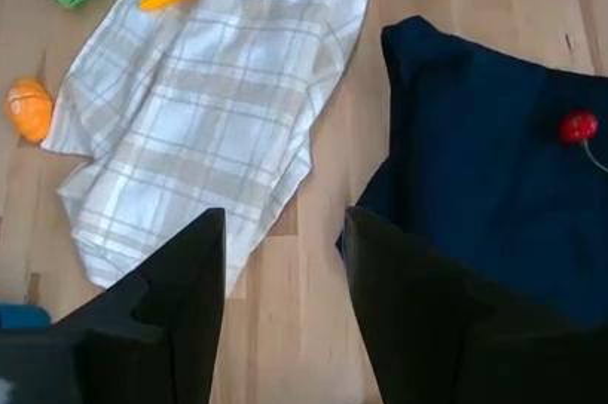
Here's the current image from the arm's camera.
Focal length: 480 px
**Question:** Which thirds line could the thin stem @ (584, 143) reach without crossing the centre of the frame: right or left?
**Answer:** Right

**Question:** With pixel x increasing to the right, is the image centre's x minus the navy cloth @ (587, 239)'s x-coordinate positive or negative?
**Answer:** Negative

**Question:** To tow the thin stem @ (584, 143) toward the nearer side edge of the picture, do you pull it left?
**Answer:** No

